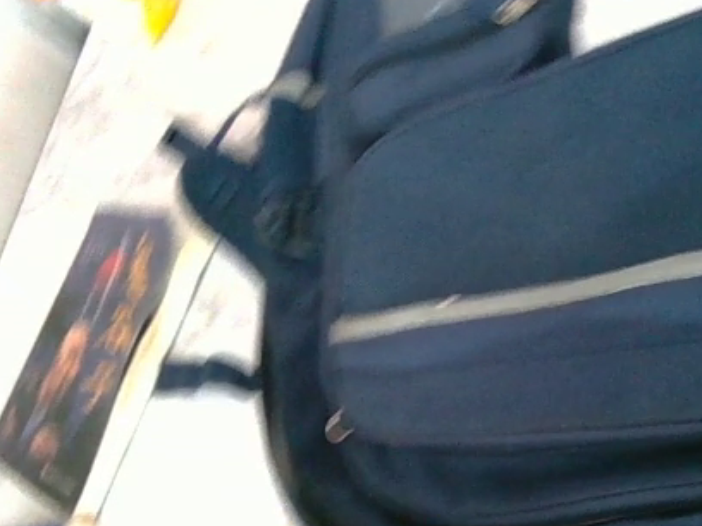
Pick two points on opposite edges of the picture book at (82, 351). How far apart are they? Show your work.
Physical size ≈ 20.7 cm
Edges: (29, 482), (140, 210)
Apparent size = √((140 − 29)² + (482 − 210)²) = 294 px
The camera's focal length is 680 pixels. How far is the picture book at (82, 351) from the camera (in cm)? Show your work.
Distance from the camera = focal length × physical size / apparent size = 680 × 20.7 / 294 = 47.9 cm
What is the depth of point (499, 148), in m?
0.28
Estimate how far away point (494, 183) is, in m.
0.28
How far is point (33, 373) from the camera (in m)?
0.51
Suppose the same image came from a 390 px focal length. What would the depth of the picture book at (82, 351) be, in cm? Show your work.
Distance from the camera = focal length × physical size / apparent size = 390 × 20.7 / 294 = 27.5 cm
